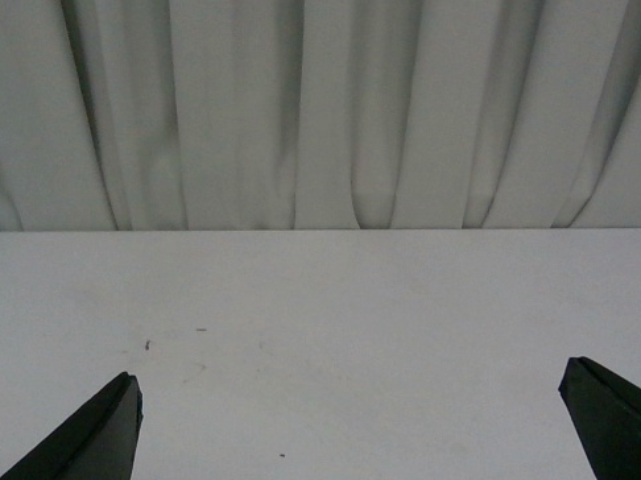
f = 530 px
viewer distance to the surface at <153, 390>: 447 mm
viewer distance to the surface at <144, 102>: 563 mm
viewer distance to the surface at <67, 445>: 77 mm
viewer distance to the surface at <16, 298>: 556 mm
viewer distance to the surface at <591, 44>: 547 mm
